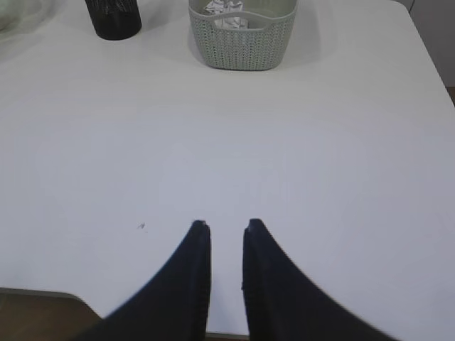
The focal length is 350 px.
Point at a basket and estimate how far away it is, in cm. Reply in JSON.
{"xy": [244, 40], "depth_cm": 47.6}
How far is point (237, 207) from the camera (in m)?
0.381
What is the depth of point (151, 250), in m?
0.352
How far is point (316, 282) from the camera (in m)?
0.329
